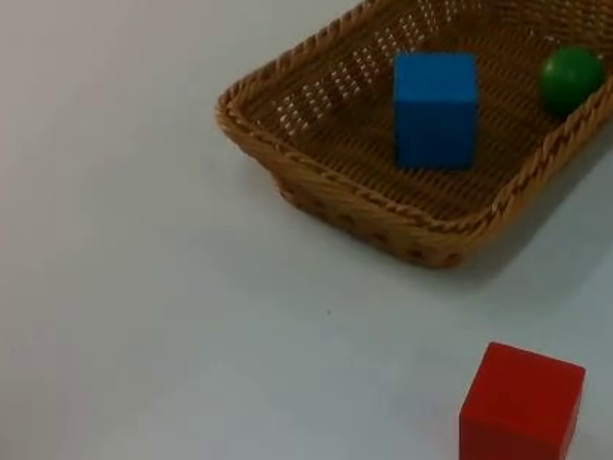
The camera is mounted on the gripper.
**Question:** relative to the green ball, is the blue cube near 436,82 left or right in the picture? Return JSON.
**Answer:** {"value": "left"}

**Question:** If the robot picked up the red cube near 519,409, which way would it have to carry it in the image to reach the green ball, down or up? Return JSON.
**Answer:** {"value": "up"}

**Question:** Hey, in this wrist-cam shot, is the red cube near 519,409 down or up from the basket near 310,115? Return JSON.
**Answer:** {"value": "down"}

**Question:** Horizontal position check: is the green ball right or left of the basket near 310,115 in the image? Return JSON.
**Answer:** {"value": "right"}

